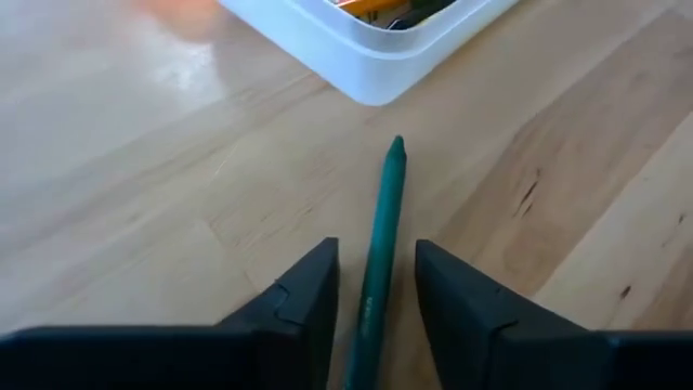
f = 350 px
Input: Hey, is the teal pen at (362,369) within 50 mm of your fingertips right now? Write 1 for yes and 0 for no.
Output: 1
